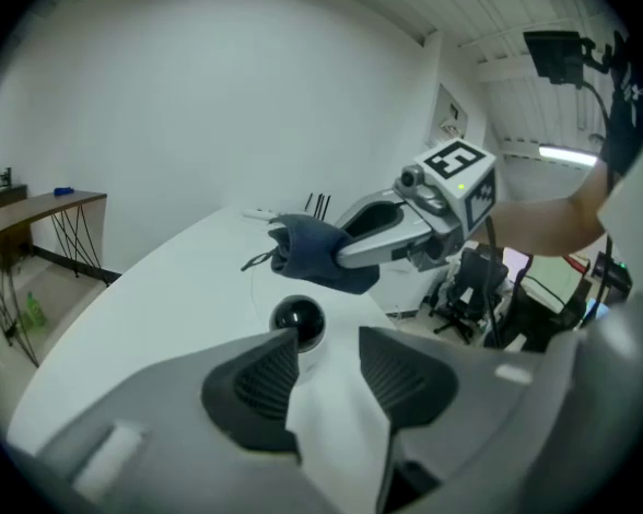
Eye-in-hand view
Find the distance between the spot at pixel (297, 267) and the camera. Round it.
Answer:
14 cm
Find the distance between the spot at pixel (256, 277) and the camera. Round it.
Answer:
38 cm
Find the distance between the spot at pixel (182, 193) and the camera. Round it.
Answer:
75 cm
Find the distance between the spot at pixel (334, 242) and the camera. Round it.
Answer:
15 cm
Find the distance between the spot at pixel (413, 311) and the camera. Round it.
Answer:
159 cm
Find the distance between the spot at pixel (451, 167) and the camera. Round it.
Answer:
12 cm
